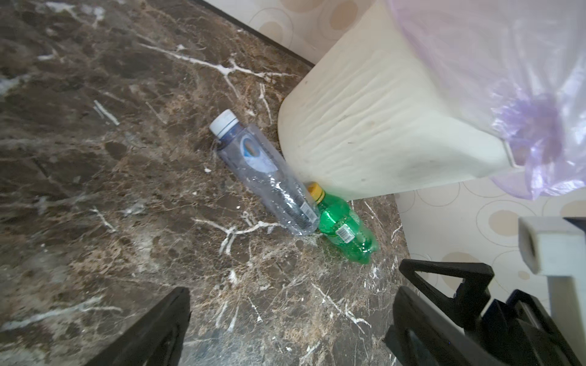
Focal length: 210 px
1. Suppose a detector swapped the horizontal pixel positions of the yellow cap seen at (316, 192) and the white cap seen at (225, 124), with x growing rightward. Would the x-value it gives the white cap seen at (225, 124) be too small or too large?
too large
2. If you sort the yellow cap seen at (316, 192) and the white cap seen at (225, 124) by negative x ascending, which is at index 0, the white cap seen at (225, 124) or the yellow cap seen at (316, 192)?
the yellow cap
